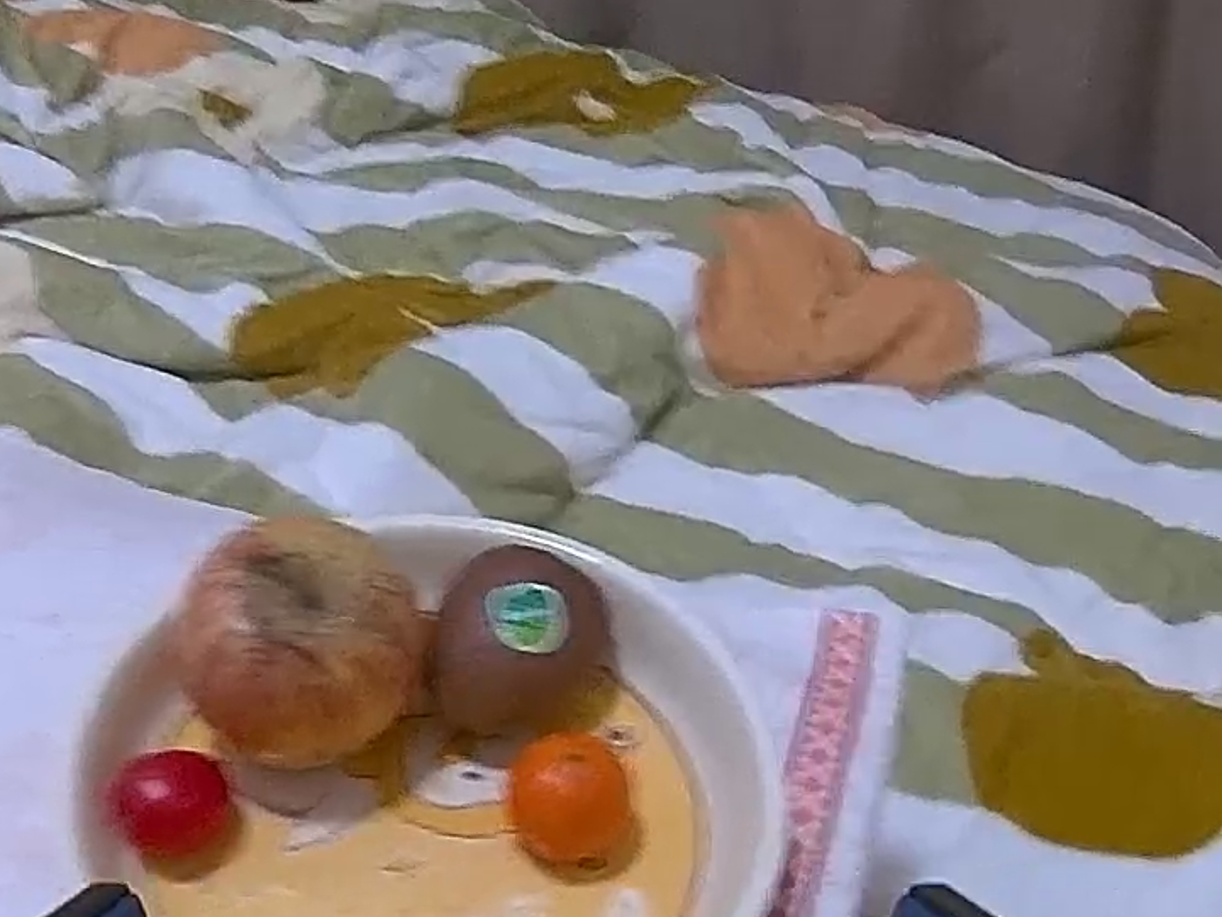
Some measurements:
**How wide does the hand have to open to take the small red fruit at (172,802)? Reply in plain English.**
Maybe 0.034 metres.

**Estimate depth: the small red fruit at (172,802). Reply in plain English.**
Maybe 0.333 metres.

